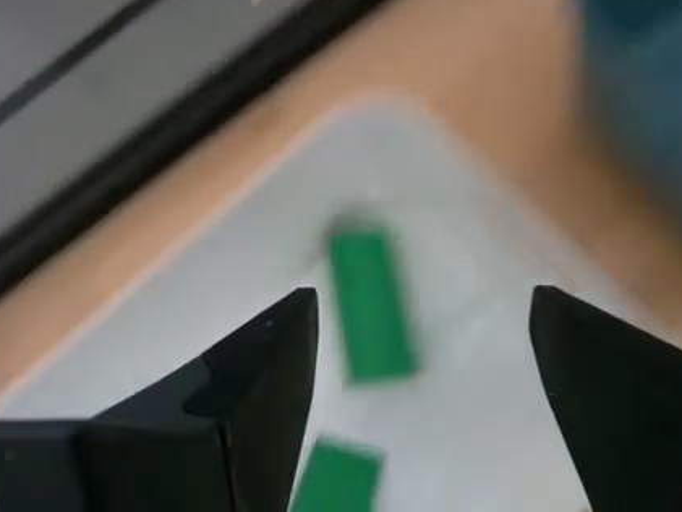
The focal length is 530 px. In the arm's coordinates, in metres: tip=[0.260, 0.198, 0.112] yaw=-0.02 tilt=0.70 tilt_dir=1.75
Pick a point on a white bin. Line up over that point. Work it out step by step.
White bin: at (499, 237)
Going straight down, the gripper lands at: (444, 364)
Error right in the picture: about 0.027 m
Error up in the picture: about 0.054 m
Picture right, in the arm's axes = (cos(yaw), sin(yaw)) = (cos(-0.02), sin(-0.02)) = (1.000, -0.020)
Picture up, in the arm's axes = (-sin(yaw), cos(yaw)) = (0.020, 1.000)
Move = error right * picture right + error up * picture up = 0.027 * (1.000, -0.020) + 0.054 * (0.020, 1.000) = (0.028, 0.053) m
Goal = tip + move = (0.260, 0.198) + (0.028, 0.053) = (0.288, 0.251) m
Length of the move = sqrt(0.028^2 + 0.053^2) = 0.060 m
Lined up before moving (within 0.02 m)? 0.060 >= 0.02, so no
